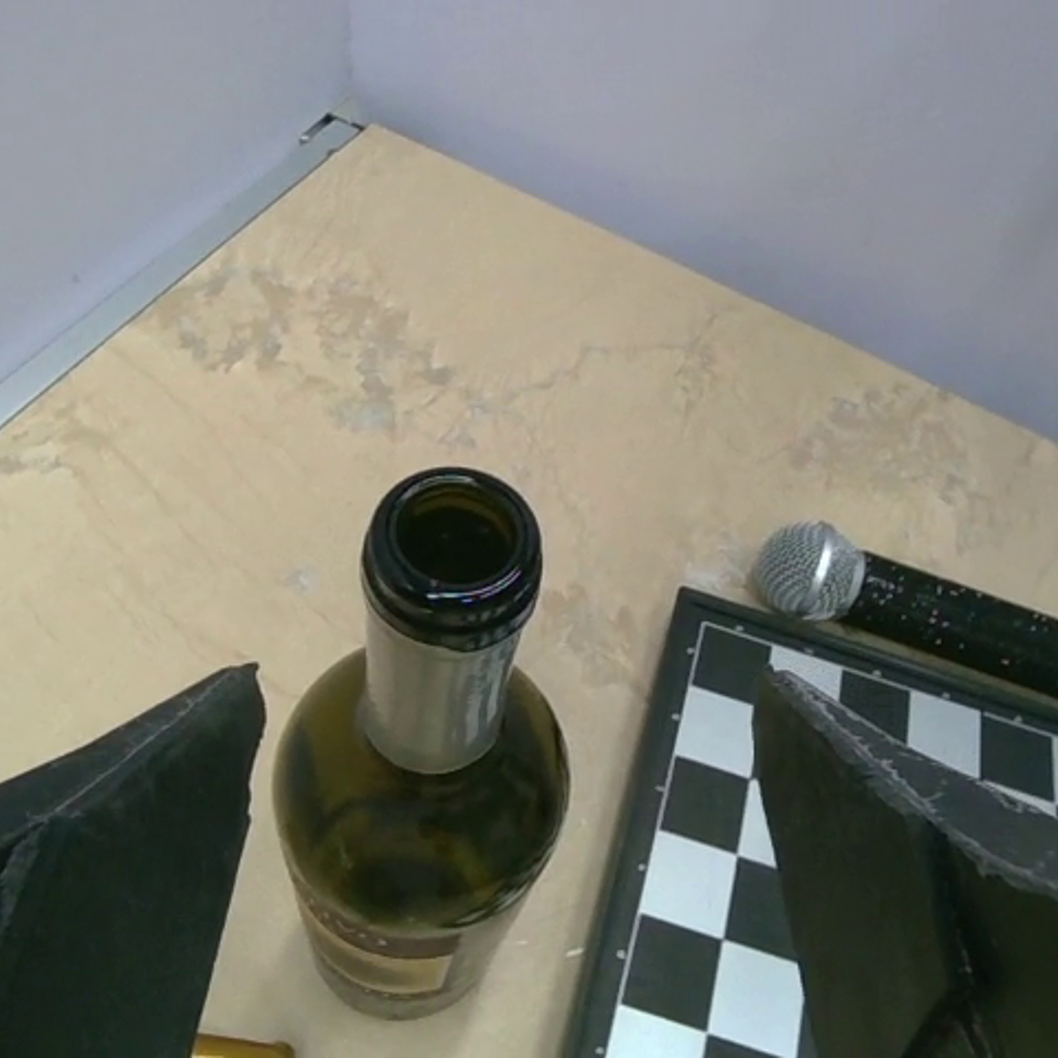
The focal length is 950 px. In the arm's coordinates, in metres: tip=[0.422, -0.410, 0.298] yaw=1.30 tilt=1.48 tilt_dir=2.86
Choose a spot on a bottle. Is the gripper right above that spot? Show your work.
Bottle: at (422, 759)
Where the gripper would land: (473, 851)
Error right in the image ≈ -0.013 m
Error up in the image ≈ 0.008 m
Image right, in the arm's axes = (cos(yaw), sin(yaw)) = (cos(1.30), sin(1.30)) = (0.267, 0.964)
Image up, in the arm's axes = (-sin(yaw), cos(yaw)) = (-0.964, 0.267)
Move = error right * image right + error up * image up = -0.013 * (0.267, 0.964) + 0.008 * (-0.964, 0.267) = (-0.011, -0.010) m
New position = tip + move = (0.422, -0.410) + (-0.011, -0.010) = (0.411, -0.420) m
Length of the move = sqrt((-0.011)^2 + (-0.010)^2) = 0.015 m
Lined up (within 0.02 m)? 0.015 < 0.02, so yes
